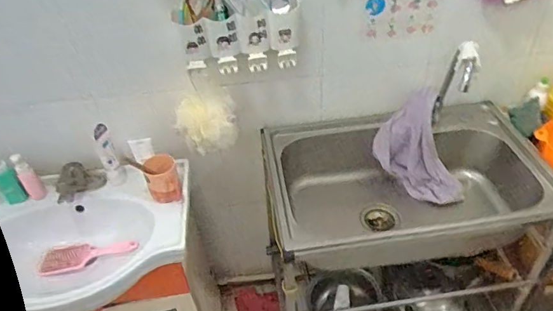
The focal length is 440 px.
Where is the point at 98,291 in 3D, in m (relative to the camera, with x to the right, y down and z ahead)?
(-0.386, 0.296, 0.954)

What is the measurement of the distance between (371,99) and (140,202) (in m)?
0.690

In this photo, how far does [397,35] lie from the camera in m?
1.148

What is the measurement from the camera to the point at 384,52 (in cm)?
117.4

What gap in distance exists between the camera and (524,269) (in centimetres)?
117.6

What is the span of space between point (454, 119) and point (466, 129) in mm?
58

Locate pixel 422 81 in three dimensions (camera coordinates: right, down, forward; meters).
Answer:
(0.404, -0.205, 1.207)

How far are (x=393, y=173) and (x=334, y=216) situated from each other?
0.230 metres

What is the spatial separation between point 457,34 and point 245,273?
1.087 meters

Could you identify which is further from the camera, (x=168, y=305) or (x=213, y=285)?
(x=213, y=285)

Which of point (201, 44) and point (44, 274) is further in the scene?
point (44, 274)

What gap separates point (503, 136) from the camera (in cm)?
119.0

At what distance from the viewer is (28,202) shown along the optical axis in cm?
114.7

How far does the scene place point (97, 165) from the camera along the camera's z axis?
3.815ft

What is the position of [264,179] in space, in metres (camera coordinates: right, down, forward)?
(-0.035, 0.074, 1.324)

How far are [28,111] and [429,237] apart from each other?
101.6 centimetres

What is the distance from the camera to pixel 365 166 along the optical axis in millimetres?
1287

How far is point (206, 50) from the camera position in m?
1.011

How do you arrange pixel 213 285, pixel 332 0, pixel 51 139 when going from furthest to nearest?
pixel 213 285 → pixel 51 139 → pixel 332 0

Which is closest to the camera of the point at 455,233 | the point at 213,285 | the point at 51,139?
the point at 455,233

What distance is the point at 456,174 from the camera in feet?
4.190

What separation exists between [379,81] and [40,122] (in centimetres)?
89.8

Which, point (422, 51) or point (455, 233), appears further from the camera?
point (422, 51)
